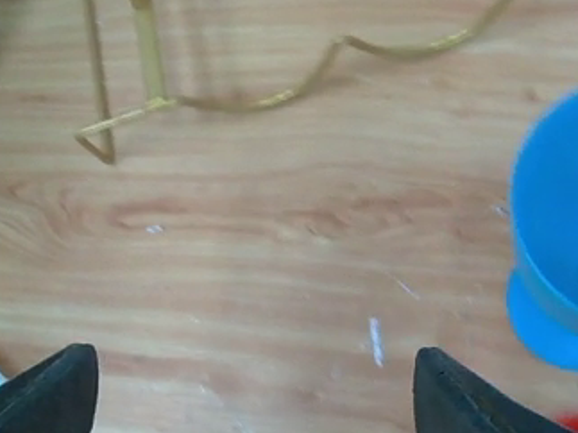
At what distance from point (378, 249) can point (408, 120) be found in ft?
0.263

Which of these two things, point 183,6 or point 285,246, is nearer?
point 285,246

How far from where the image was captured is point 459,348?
0.369 m

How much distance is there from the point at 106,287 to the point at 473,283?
0.221 metres

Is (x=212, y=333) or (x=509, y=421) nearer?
(x=509, y=421)

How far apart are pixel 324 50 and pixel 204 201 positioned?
0.121 m

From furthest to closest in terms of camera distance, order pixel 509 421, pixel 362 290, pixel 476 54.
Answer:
pixel 476 54
pixel 362 290
pixel 509 421

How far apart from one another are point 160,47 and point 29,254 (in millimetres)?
163

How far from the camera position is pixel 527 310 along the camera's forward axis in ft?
1.197

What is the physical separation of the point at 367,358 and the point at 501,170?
0.424ft

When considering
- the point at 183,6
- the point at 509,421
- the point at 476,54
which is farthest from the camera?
the point at 183,6

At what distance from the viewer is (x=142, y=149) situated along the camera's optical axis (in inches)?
18.01

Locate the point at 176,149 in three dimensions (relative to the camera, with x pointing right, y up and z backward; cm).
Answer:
(-7.2, 4.2, -45.1)

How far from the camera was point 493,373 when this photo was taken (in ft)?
1.183

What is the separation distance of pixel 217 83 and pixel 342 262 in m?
0.148

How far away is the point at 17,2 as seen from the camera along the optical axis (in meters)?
0.524

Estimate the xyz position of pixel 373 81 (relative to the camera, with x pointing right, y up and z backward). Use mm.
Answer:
(51, 81, -431)

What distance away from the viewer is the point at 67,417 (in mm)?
126

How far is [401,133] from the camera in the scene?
0.416 m

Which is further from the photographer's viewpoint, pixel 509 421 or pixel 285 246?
pixel 285 246

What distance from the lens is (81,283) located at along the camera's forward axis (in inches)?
17.23

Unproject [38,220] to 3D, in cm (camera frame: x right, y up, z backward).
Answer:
(-16.6, -0.3, -46.0)

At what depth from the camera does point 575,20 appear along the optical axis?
41.1cm
